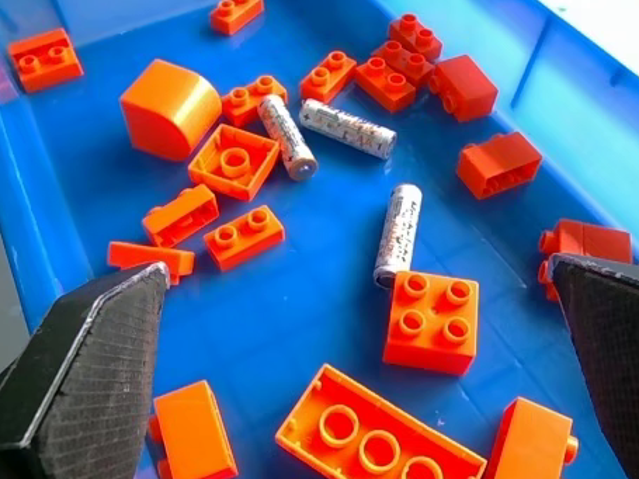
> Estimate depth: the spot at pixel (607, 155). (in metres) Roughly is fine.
0.22 m
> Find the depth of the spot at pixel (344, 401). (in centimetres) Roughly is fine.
18 cm
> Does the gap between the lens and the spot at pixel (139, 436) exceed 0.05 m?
yes
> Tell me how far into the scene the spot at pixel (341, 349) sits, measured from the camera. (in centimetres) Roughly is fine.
20 cm
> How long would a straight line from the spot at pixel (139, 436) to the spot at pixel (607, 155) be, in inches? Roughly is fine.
8 in
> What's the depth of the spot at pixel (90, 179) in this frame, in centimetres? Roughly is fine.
24 cm
